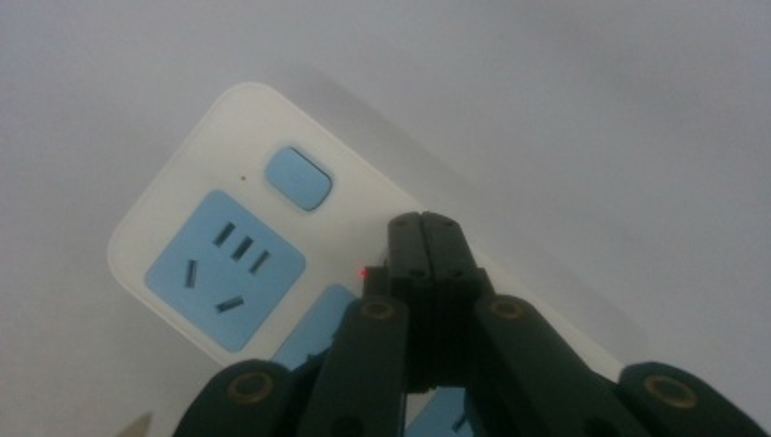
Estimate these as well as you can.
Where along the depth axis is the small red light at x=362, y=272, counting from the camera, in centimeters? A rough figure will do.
Close to 11 centimeters.
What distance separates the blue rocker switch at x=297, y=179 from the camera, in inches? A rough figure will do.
About 4 inches.
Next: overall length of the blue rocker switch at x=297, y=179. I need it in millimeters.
That's around 18 millimeters.
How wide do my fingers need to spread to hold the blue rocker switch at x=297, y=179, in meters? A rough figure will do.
The blue rocker switch at x=297, y=179: about 0.01 meters.
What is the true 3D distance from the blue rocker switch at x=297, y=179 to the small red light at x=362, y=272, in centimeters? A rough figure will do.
About 3 centimeters apart.
